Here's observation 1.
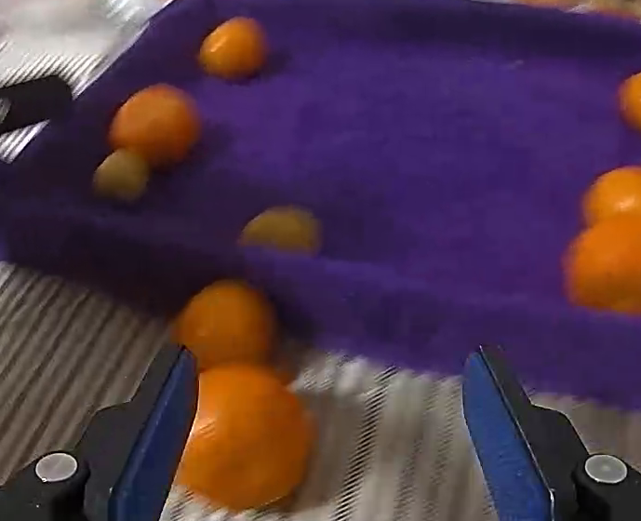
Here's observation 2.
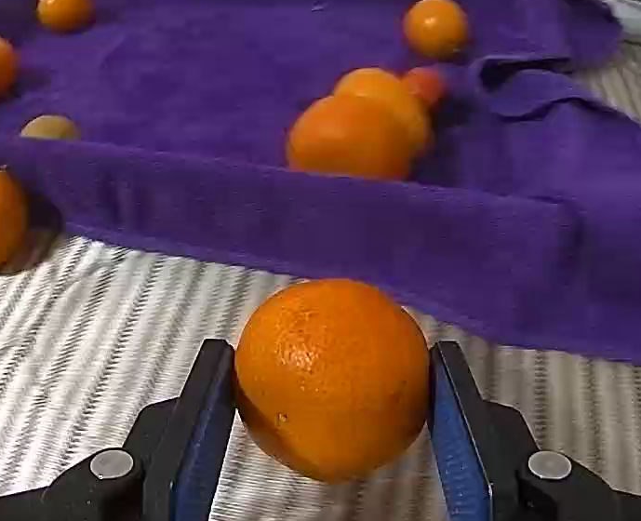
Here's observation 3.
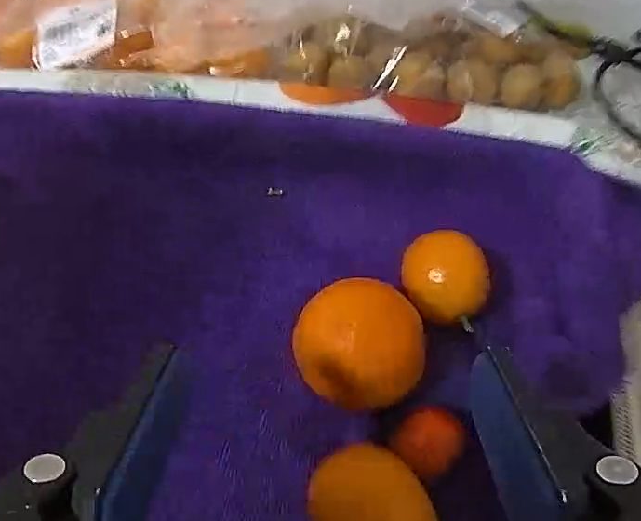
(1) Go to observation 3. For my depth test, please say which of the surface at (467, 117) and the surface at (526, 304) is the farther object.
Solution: surface at (467, 117)
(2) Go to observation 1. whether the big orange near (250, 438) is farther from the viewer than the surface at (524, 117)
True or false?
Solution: false
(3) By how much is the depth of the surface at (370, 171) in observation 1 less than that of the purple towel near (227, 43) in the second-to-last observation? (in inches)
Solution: 1.5
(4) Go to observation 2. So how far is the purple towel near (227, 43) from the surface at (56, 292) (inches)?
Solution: 6.6
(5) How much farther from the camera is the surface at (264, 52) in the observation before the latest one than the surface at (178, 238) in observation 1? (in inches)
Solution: 3.5
